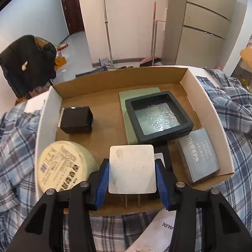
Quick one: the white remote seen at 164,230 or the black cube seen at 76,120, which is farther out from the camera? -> The black cube is deeper.
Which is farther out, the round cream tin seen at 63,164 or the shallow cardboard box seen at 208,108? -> The shallow cardboard box, I'd say.
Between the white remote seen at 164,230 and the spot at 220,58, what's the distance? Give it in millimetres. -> Best guess: 1792 mm.
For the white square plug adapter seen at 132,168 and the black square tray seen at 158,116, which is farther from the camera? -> That would be the black square tray.
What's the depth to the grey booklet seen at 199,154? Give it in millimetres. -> It's roughly 124 mm from the lens.
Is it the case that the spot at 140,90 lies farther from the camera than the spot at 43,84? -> No
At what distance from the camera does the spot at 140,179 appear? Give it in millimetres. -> About 105 mm from the camera.
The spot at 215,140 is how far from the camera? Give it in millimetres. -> About 127 mm.
